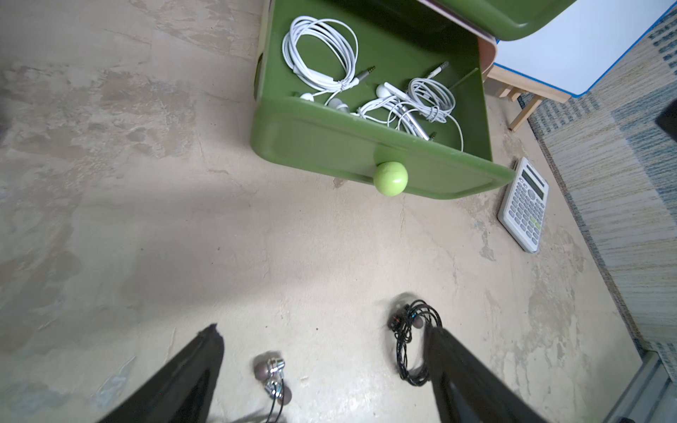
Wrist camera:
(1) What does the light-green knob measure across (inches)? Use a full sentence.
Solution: A grasp on the light-green knob requires a jaw opening of about 0.9 inches.
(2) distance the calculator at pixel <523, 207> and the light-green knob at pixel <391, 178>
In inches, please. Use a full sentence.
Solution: The 3D distance between the calculator at pixel <523, 207> and the light-green knob at pixel <391, 178> comes to 14.2 inches.
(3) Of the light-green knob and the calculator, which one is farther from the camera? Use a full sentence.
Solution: Of the calculator and the light-green knob, the camera is farther from the calculator.
